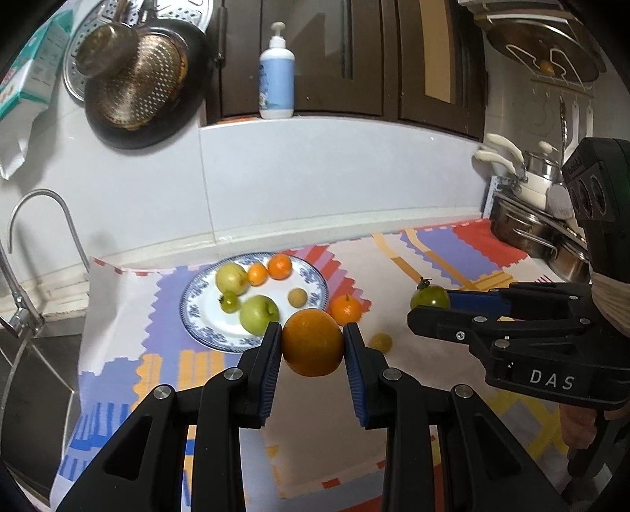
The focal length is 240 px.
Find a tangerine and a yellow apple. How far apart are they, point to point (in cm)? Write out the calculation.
Tangerine: at (345, 308), depth: about 29.1 cm
Yellow apple: at (231, 277), depth: about 32.8 cm
Gap in the image plane: about 15.9 cm
Depth gap = 32.8 - 29.1 = 3.7 cm
Straight-line distance = sqrt(gap in the image plane^2 + depth gap^2) = sqrt(15.9^2 + 3.7^2) = 16.3 cm
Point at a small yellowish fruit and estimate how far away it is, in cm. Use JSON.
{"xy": [380, 342], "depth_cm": 25.5}
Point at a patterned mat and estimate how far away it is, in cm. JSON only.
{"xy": [410, 276], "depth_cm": 39.4}
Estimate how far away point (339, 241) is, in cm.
48.0
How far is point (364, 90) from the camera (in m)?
0.400
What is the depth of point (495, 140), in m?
0.403
